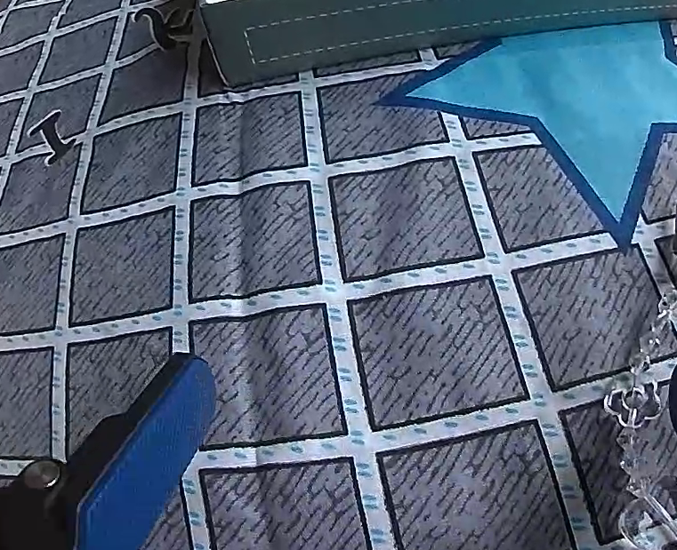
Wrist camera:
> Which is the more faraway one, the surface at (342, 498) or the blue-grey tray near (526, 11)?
The blue-grey tray near (526, 11) is further away.
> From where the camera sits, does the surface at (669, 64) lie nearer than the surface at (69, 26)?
yes
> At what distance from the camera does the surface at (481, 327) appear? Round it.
Roughly 5in from the viewpoint.
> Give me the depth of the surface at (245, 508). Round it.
5in or so.
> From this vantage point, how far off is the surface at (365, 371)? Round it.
Depth: 5in.
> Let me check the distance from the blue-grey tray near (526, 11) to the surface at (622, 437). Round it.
Approximately 6in.
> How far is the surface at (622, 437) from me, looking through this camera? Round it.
I'd say 4in.
